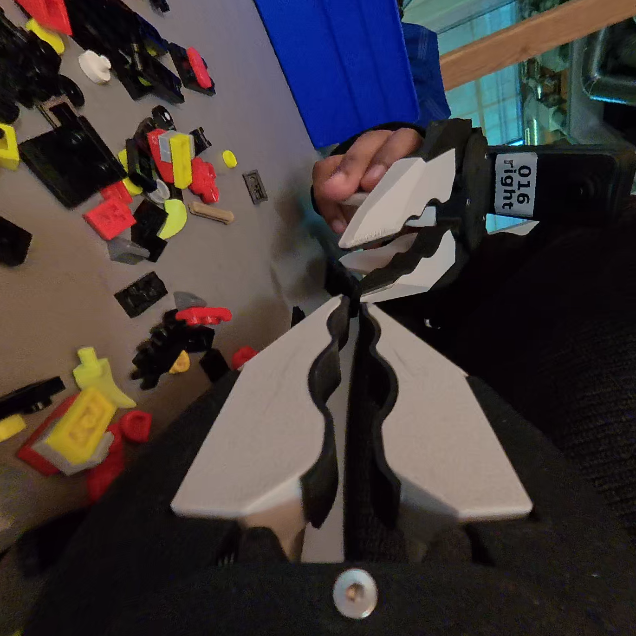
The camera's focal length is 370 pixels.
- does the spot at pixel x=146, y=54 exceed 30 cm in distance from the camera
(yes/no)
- no
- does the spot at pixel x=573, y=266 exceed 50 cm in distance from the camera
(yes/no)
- no
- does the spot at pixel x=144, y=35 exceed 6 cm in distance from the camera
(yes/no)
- yes
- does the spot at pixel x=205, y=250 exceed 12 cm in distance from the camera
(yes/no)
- yes
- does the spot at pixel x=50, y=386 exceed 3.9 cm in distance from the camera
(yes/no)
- yes
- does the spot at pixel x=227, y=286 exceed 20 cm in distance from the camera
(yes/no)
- no
